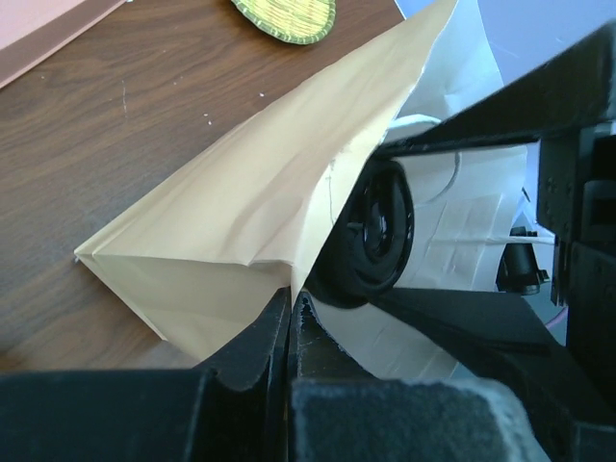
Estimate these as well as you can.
[request] Estimate depth: the spot at (x=244, y=57). No need to be exact. Reply in plain English.
[reply] The depth is 18 inches.
[request] Estimate depth: the spot at (x=181, y=51). No need to be exact. Reply in plain English.
[reply] The depth is 16 inches.
[request] Estimate depth: the spot at (x=577, y=355). No need to be exact. Reply in plain English.
[reply] The depth is 5 inches.
[request] Estimate depth: the spot at (x=89, y=44). No need to be exact. Reply in plain English.
[reply] The depth is 14 inches.
[request] Estimate depth: the spot at (x=173, y=36). No need to be exact. Reply in plain English.
[reply] The depth is 16 inches.
[request] Estimate depth: the spot at (x=81, y=81). No need to be exact. Reply in plain English.
[reply] The depth is 14 inches.
[request] I want to know how far the spot at (x=600, y=208) is from the camera. No need to be exact. Reply in plain English.
[reply] Close to 5 inches.
[request] Estimate the real-world distance between the spot at (x=81, y=81) and the spot at (x=244, y=57). No need to be exact. Reply in plain English.
[reply] Just about 7 inches.
